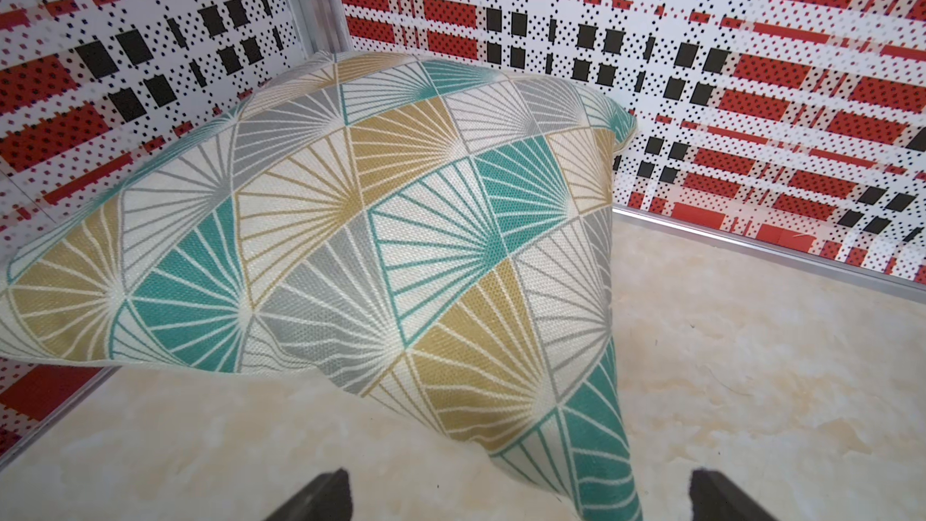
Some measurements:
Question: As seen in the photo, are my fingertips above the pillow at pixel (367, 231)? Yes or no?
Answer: No.

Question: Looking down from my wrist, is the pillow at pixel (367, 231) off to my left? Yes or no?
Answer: Yes

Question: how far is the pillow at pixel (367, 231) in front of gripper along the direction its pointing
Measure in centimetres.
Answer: About 12.3 cm along the axis.

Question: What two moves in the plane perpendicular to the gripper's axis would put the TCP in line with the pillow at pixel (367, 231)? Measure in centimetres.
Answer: It's 7.9 cm left and 2.3 cm up in the gripper's frame.

